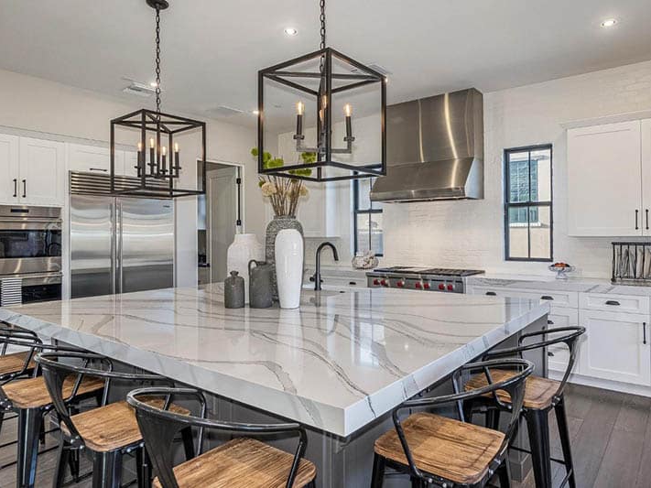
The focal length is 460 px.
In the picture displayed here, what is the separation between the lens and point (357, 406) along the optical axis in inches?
42.0

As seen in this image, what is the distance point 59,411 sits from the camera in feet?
4.85

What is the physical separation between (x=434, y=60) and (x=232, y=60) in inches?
71.3

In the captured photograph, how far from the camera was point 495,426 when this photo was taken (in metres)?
2.06

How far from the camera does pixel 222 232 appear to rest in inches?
280

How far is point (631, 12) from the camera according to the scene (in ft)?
10.3

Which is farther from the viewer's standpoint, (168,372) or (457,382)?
(457,382)

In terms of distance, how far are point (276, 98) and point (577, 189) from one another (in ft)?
10.7

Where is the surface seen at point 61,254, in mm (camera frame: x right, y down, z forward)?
(-2577, 99, 4613)

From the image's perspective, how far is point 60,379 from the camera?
1482 millimetres

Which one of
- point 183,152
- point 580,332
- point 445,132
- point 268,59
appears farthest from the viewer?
point 183,152

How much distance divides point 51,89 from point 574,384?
5.74 metres

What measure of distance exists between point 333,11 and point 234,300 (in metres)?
2.15

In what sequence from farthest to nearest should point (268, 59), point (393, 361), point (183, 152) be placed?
point (183, 152), point (268, 59), point (393, 361)

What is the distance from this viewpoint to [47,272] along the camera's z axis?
4.51 m

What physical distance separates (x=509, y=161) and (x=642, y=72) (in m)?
1.38

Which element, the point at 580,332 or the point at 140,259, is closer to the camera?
the point at 580,332

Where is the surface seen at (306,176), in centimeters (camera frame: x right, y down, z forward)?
(-10, -37, 255)

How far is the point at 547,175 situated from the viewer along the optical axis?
4.63m

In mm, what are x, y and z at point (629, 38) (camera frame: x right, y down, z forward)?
(2409, -1625, 3557)

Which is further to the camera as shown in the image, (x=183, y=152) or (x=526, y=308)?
(x=183, y=152)

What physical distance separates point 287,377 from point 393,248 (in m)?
4.64

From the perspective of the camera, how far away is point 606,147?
388cm
